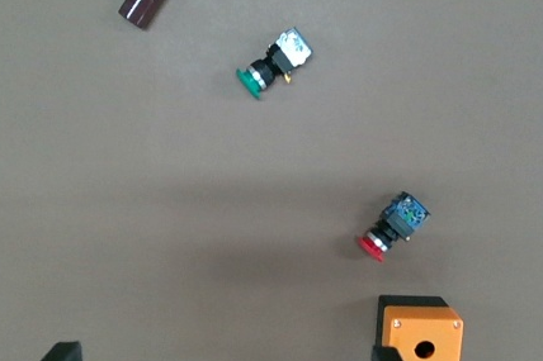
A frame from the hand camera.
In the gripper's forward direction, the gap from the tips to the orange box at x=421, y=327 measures 0.34 metres.
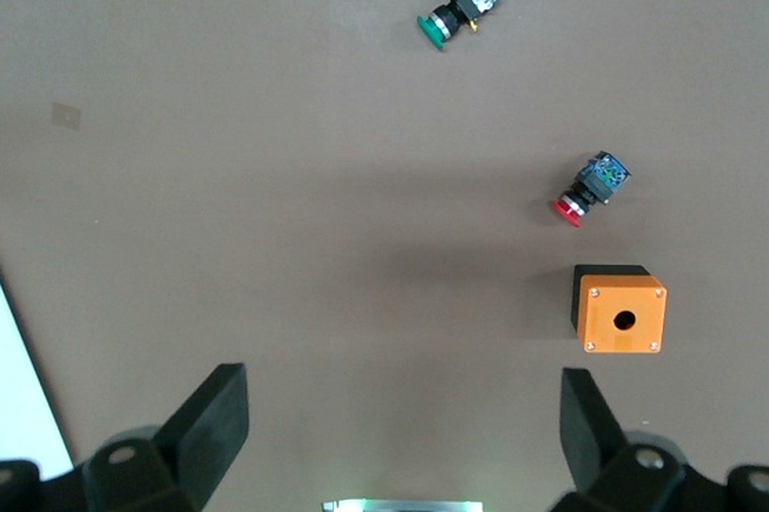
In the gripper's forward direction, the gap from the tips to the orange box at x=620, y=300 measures 0.35 metres.
